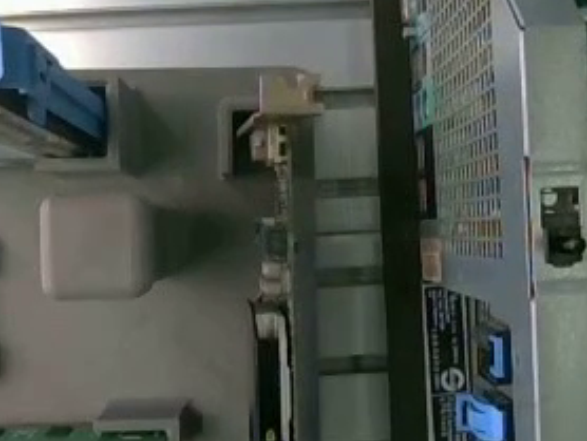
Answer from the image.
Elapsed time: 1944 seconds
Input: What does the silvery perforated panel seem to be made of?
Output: Metal
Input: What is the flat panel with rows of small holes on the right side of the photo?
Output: It looks like the perforated metal panel of a computer case or chassis.
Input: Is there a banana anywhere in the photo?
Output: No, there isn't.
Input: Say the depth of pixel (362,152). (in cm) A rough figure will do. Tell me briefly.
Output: 38 cm.
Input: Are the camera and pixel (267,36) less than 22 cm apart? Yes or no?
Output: No.
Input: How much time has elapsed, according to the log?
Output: The elapsed time is 1944 seconds.
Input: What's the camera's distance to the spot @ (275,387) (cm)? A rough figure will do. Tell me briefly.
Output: 29 cm from the camera.
